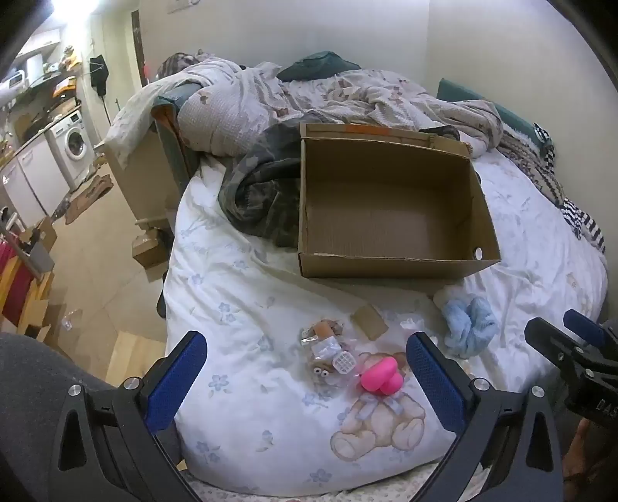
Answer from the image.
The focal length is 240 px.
The point at (219, 225) lies at roughly 39.7 cm from the camera.
In this photo, of the point at (141, 385) and the point at (452, 272), the one closer to the camera is the point at (141, 385).
The range from the camera to the point at (323, 421) is 21.6 cm.
In this image, the depth of the point at (338, 423) is roughly 21.4 cm.
